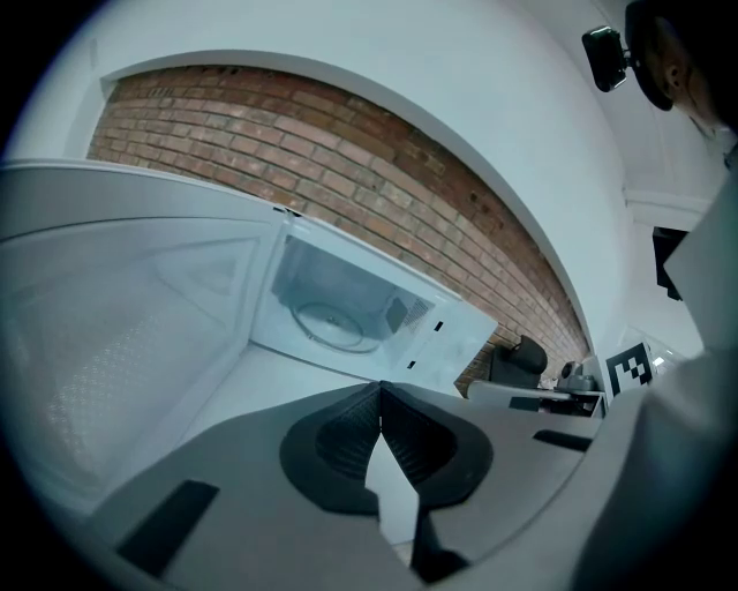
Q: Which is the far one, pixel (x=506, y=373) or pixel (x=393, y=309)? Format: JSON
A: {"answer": "pixel (x=506, y=373)"}
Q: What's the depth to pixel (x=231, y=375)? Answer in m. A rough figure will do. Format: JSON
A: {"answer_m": 0.21}
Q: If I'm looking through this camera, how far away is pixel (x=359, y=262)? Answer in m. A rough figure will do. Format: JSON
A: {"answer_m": 0.26}
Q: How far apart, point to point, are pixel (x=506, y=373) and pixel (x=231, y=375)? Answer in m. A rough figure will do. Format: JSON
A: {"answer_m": 1.11}
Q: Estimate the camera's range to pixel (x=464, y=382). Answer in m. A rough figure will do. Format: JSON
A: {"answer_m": 0.91}
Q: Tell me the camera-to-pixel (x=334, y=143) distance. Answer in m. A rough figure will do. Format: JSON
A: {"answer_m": 0.44}
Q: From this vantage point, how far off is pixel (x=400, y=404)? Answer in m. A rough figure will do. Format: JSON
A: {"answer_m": 0.08}
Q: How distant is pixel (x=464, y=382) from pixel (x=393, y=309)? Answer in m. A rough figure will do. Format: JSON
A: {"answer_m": 0.81}
